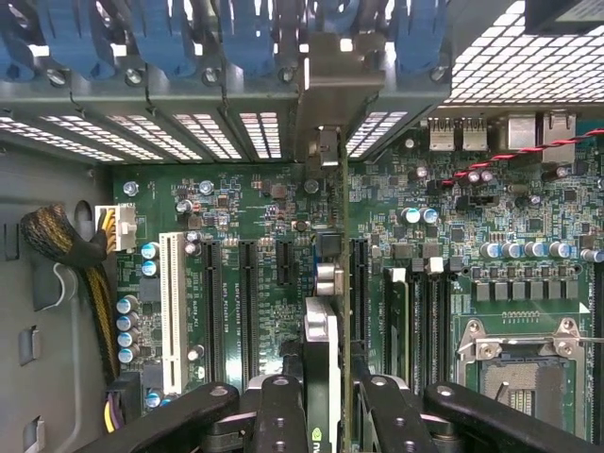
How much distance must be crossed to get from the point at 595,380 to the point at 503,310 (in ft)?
0.231

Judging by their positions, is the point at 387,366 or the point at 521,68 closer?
the point at 521,68

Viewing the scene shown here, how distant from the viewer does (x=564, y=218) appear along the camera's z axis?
0.698 feet

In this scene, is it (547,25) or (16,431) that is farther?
(16,431)

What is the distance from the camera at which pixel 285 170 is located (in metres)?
0.208

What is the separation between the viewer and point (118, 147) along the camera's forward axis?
162mm

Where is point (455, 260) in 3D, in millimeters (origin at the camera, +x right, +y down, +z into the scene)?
(81, 16, 193)

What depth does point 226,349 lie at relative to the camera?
0.208 m

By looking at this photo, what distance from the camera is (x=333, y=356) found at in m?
0.122

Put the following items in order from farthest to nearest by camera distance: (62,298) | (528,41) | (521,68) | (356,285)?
(356,285), (62,298), (521,68), (528,41)

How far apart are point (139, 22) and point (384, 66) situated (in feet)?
0.198

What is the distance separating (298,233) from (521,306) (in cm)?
13.6

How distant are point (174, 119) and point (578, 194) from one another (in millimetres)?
223

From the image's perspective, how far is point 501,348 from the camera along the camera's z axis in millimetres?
213

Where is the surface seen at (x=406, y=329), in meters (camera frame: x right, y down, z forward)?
(0.051, 0.047, 0.178)

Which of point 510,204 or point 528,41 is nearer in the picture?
point 528,41

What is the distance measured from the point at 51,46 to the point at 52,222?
7.6cm

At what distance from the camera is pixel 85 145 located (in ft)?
0.506

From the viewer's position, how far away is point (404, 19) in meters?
0.084

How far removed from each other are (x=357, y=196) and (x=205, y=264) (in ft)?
0.301

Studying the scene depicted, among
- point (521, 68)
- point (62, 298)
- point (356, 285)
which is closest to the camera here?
point (521, 68)

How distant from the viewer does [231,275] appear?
0.681 feet

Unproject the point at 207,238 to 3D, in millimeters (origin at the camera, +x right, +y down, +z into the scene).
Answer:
(-52, 4, 206)
